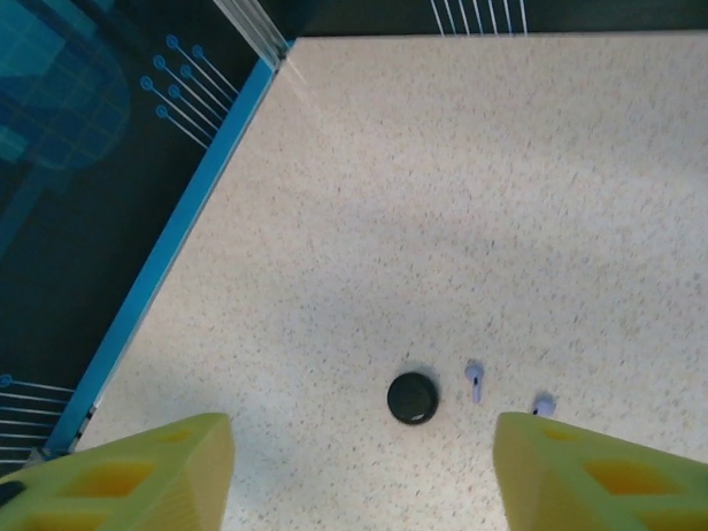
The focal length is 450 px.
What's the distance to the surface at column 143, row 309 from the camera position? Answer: It's 67.0 cm away.
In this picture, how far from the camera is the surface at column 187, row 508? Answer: It's about 7.1 cm away.
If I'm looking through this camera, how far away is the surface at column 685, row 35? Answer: Close to 44.7 cm.
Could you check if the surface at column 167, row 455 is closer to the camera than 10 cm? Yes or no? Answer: Yes
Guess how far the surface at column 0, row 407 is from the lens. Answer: The depth is 60.2 cm.
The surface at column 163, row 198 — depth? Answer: I'd estimate 71.2 cm.
